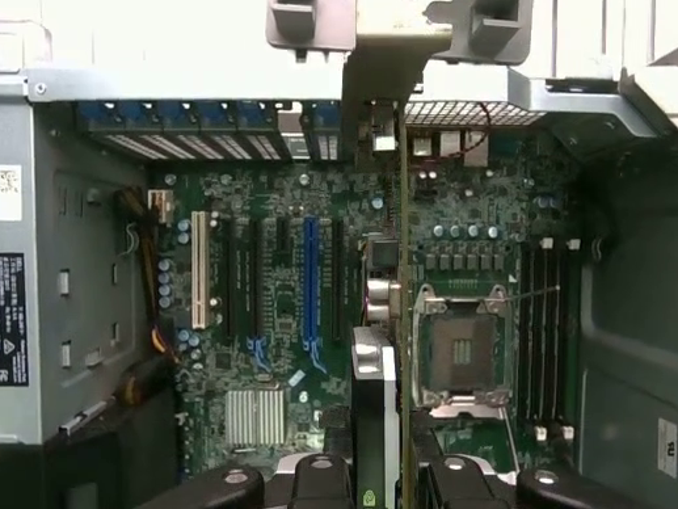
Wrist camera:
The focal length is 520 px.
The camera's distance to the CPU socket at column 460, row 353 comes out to 39.0 centimetres.
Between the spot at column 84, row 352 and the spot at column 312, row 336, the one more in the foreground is the spot at column 84, row 352.
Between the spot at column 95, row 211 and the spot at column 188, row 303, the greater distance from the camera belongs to the spot at column 188, row 303.
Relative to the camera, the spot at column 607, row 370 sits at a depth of 35.6 centimetres.
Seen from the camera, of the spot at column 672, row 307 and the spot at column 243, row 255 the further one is the spot at column 243, row 255.
